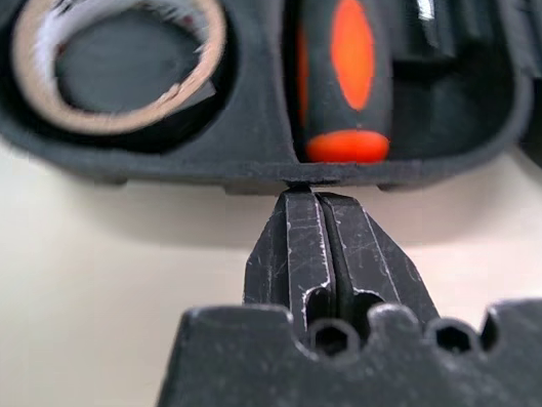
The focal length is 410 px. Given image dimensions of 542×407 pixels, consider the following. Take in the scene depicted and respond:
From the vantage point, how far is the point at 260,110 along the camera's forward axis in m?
0.108

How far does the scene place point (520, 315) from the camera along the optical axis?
0.168 ft

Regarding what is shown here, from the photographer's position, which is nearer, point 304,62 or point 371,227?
point 371,227

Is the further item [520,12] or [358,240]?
[520,12]

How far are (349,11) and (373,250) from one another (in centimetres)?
7.1

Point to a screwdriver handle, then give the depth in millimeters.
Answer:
(336, 69), 105 millimeters

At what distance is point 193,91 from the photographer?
0.331ft

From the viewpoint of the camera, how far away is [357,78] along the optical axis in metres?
0.105

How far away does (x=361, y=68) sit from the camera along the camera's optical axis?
106mm

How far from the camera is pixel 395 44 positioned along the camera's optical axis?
122 mm

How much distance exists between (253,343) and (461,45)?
0.371ft

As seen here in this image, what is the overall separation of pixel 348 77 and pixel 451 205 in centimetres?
5.3

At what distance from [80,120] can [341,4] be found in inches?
2.93

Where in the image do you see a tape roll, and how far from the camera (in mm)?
(116, 42), 115 mm

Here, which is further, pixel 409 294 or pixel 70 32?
pixel 70 32

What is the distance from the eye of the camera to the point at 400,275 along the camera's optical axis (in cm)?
6.7

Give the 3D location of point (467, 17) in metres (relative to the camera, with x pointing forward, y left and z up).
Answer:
(0.119, -0.060, 0.056)

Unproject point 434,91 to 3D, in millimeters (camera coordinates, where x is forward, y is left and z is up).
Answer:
(128, -53, 36)

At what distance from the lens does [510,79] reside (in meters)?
0.108
